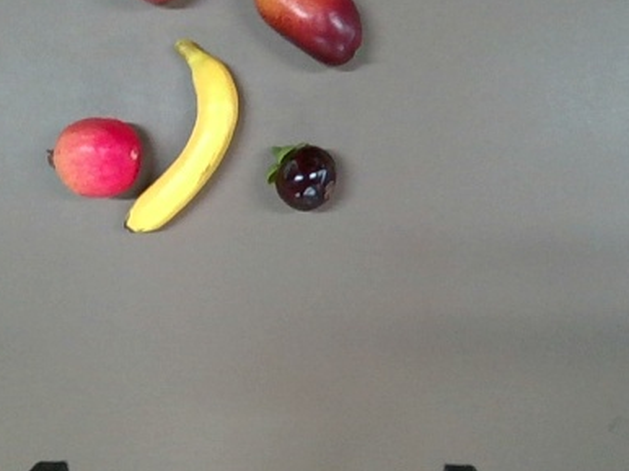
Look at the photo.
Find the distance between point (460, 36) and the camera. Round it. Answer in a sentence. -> That's 61 cm.
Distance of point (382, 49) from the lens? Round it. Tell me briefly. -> Depth: 61 cm.
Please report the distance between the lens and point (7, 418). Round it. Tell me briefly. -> Around 67 cm.
